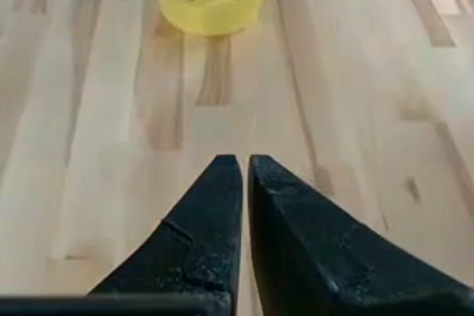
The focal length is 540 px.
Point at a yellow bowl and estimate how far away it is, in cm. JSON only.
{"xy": [222, 12], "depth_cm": 51.6}
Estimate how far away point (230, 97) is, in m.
0.467
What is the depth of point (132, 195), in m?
0.393
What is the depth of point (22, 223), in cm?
37.5
